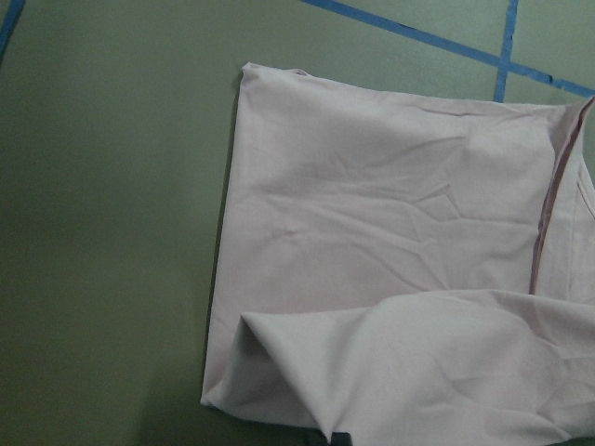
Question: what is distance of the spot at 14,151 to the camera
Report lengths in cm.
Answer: 32.3

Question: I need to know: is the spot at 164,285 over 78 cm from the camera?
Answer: Nope

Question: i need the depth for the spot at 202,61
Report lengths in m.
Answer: 0.352

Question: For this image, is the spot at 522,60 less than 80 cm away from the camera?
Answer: Yep

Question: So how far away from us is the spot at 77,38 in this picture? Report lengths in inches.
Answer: 13.3

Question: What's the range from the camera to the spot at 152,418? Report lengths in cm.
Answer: 32.0

